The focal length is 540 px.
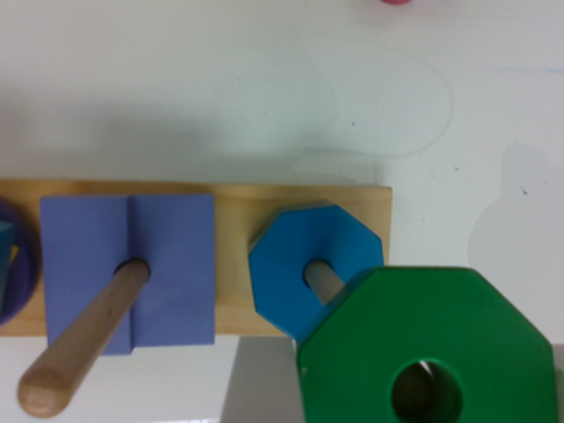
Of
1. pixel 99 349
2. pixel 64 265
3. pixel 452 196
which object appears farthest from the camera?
pixel 452 196

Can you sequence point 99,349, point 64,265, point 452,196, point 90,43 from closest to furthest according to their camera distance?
point 99,349 → point 64,265 → point 90,43 → point 452,196

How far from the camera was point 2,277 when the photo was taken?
25.3 centimetres

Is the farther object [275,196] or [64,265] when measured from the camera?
[275,196]

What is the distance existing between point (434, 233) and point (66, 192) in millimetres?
214

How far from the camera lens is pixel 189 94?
1.020ft

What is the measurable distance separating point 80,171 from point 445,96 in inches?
8.55

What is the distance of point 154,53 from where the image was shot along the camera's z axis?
0.307 meters

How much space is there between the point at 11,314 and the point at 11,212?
0.054 metres

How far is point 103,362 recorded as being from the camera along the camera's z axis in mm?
324

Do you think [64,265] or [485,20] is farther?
[485,20]

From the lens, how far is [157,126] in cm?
31.1

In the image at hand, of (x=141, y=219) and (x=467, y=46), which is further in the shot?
(x=467, y=46)

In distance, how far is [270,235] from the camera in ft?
0.897

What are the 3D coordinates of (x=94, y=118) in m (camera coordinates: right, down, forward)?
(-0.107, -0.052, 0.308)

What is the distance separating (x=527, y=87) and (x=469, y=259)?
0.358 feet

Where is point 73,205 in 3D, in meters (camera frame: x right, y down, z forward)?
(-0.099, -0.002, 0.255)

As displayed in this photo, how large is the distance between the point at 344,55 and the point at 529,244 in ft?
0.532

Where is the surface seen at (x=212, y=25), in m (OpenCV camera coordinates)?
(-0.040, -0.105, 0.307)

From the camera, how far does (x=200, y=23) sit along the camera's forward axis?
307 mm

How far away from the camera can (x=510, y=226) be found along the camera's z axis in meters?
0.334

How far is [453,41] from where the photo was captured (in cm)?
32.0

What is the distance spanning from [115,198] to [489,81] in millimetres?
224
